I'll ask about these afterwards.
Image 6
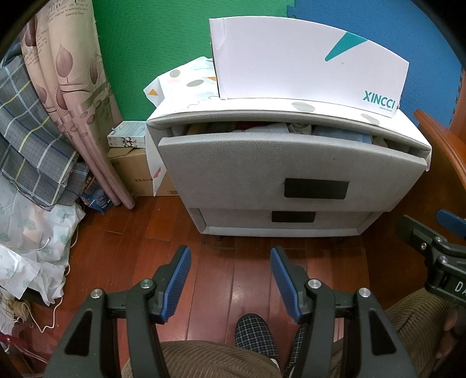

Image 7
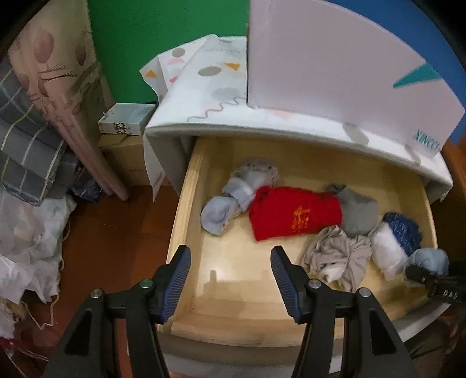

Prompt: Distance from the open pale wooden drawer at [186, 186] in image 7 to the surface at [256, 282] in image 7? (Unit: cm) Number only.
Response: 14.6

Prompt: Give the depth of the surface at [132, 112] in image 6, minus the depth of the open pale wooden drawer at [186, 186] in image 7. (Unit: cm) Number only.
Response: 38.6

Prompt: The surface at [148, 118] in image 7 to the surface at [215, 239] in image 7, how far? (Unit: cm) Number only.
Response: 47.2

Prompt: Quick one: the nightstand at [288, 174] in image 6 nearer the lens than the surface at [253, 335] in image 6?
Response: yes

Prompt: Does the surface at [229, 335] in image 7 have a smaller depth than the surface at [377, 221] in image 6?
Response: yes

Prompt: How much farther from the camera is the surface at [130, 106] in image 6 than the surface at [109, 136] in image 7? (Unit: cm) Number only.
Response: 8.8

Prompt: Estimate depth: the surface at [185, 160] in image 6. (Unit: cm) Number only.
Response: 22.5

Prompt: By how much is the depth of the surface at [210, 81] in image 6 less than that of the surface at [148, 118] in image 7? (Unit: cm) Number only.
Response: 22.3

